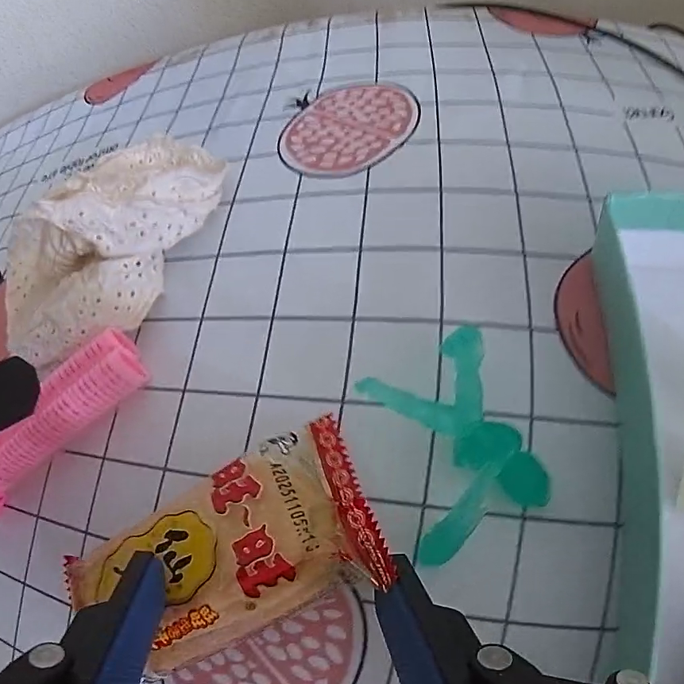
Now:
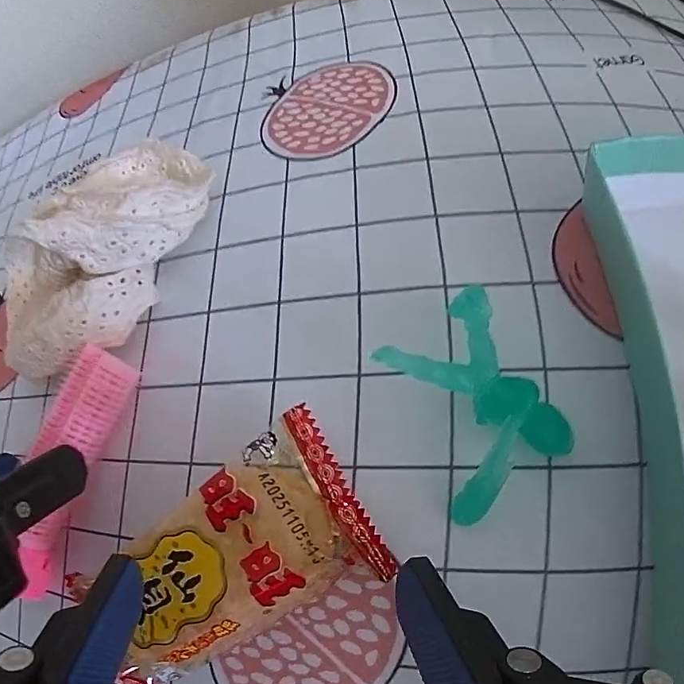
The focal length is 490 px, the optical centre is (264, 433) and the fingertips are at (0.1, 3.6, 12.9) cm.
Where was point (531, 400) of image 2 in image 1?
[513, 448]
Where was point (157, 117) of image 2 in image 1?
[179, 115]
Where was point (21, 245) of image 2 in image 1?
[30, 225]
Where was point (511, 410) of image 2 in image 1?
[490, 456]
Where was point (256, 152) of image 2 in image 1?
[271, 163]
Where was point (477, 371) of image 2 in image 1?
[460, 412]
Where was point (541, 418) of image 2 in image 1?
[520, 467]
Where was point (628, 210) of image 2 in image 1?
[637, 265]
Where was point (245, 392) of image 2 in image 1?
[227, 404]
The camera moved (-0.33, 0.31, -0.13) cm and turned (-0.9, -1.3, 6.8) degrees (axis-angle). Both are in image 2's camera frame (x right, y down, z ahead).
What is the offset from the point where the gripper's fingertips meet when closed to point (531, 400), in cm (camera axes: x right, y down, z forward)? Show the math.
Same point in image 1: (513, 448)
Lens distortion: too large to triangulate
Depth by eye ≈ 11.1 cm
Right of the camera ≈ 6.8 cm
Down from the camera ≈ -0.8 cm
Offset = (right, down, depth) - fingertips = (6.8, -0.8, 11.1) - (0.1, 3.6, 12.9) = (6.7, -4.4, -1.8) cm
Between the fingers? no
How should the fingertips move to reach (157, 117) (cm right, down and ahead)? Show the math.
Same point in image 1: (179, 115)
Lens distortion: too large to triangulate
Depth by eye ≈ 22.7 cm
Right of the camera ≈ -6.0 cm
Down from the camera ≈ -17.6 cm
Offset = (right, down, depth) - fingertips = (-6.0, -17.6, 22.7) - (0.1, 3.6, 12.9) = (-6.1, -21.2, 9.8) cm
Between the fingers? no
